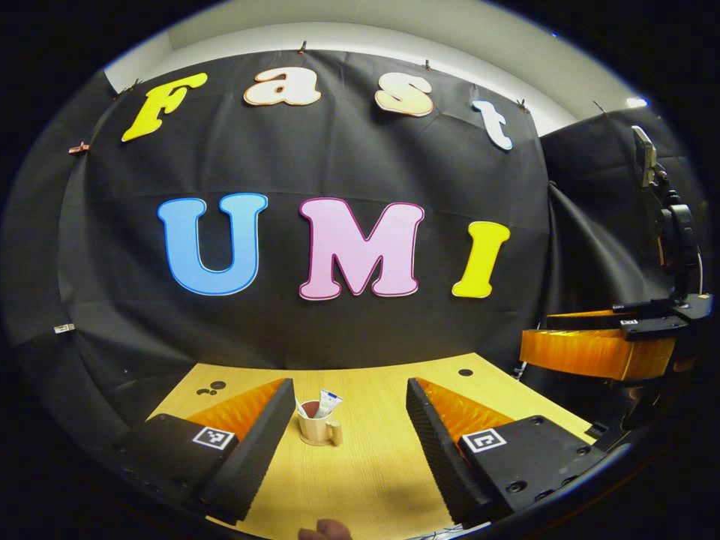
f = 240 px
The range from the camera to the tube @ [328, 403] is 398 mm.
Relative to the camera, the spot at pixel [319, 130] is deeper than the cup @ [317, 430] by 177 mm.
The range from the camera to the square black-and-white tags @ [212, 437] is 55 mm.
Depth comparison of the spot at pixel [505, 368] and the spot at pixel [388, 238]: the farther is the spot at pixel [505, 368].
